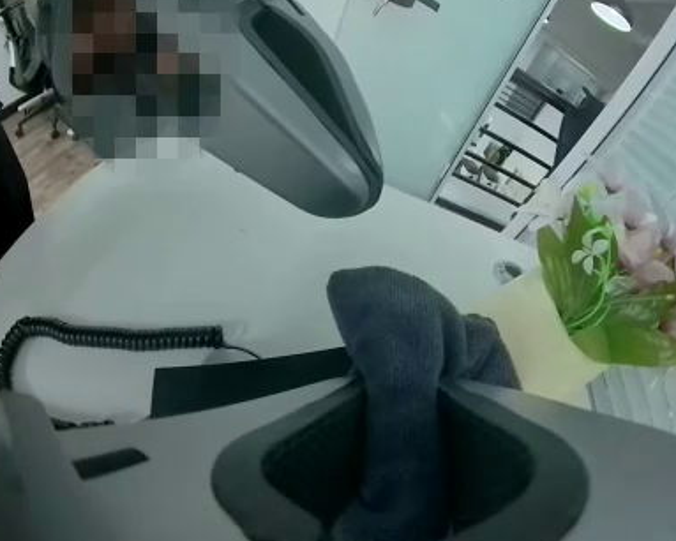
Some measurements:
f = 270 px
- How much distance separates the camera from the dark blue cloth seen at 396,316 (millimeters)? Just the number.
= 104
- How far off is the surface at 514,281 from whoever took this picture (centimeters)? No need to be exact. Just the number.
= 23
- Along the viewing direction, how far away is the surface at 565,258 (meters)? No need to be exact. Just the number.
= 0.16
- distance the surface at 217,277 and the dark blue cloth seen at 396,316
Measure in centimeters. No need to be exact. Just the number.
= 16
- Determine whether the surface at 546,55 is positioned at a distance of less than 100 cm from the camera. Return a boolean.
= false
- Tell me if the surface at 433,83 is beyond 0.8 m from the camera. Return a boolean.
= true
